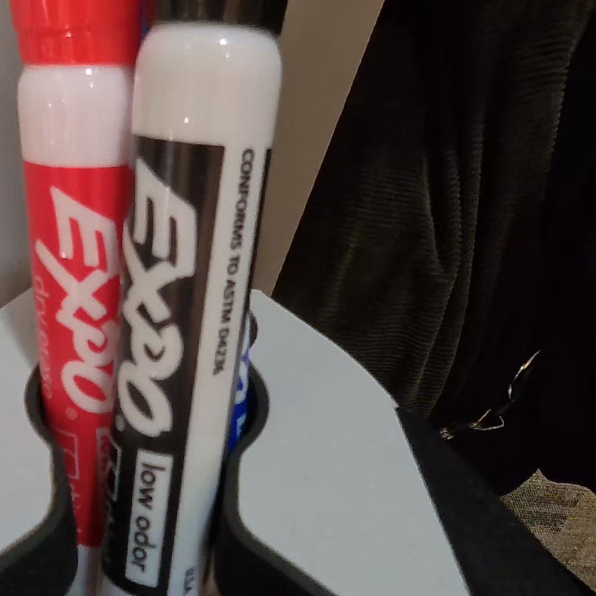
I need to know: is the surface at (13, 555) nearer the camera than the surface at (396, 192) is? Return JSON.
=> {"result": true}
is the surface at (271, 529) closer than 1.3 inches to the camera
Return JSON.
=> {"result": false}
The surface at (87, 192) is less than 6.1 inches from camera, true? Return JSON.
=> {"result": true}
